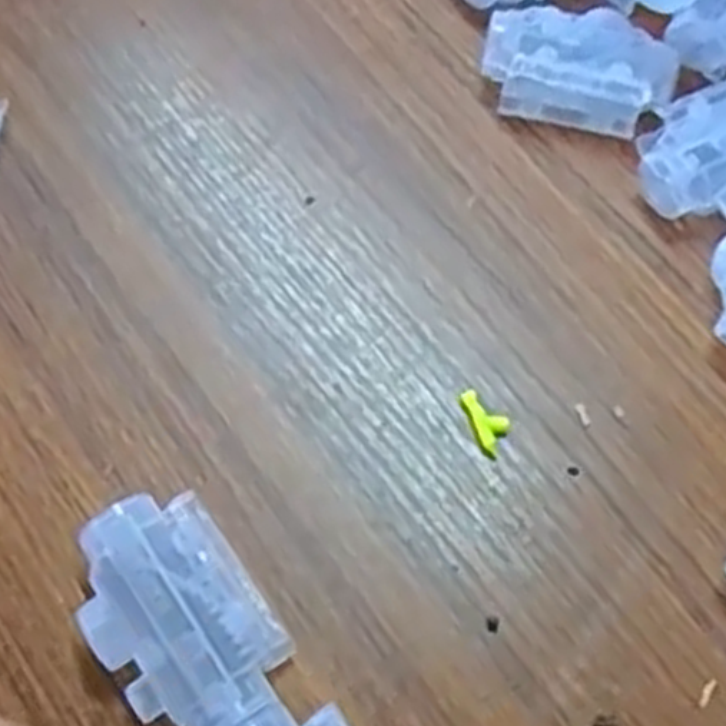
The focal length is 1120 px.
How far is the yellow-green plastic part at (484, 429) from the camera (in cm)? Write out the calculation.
Edge pixels: (458, 397), (507, 436)
Physical size ≈ 2.0 cm
Apparent size = √((507 - 458)² + (436 - 397)²) = 63 px
Distance from the camera = focal length · physical size / apparent size = 1120 · 2.0 / 63 = 35.6 cm
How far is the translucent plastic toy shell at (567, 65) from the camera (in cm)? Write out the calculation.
Edge pixels: (483, 46), (675, 85)
Physical size ≈ 7.4 cm
Apparent size = √((675 - 483)² + (85 - 46)²) = 196 px
Distance from the camera = focal length · physical size / apparent size = 1120 · 7.4 / 196 = 42.3 cm
